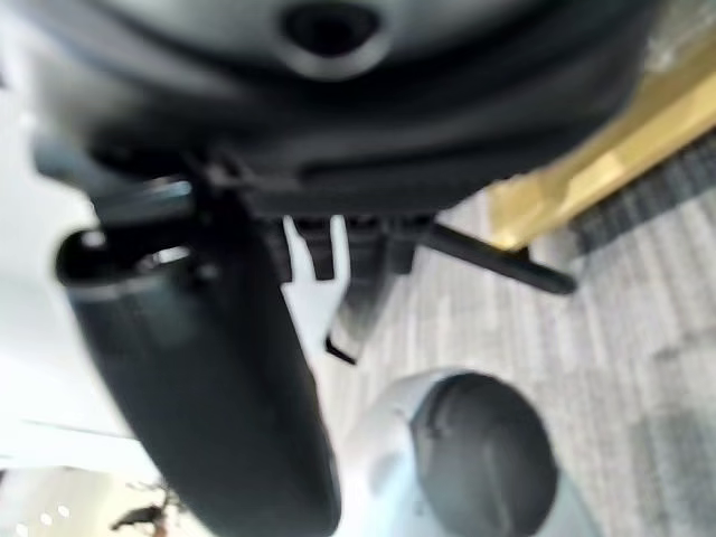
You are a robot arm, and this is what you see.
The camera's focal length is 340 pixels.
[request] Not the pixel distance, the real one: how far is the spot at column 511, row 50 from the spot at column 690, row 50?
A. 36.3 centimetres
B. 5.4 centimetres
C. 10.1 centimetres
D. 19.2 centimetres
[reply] A.
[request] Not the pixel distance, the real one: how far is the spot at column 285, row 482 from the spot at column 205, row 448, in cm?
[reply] 2.0 centimetres
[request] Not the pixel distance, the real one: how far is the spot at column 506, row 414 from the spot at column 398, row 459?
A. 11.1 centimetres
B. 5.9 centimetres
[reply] B.
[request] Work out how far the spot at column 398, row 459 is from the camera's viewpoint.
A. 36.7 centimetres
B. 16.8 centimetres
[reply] B.
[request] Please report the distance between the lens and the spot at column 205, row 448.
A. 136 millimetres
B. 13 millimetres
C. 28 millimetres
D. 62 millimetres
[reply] D.
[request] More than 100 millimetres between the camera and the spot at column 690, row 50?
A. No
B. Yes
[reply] B.
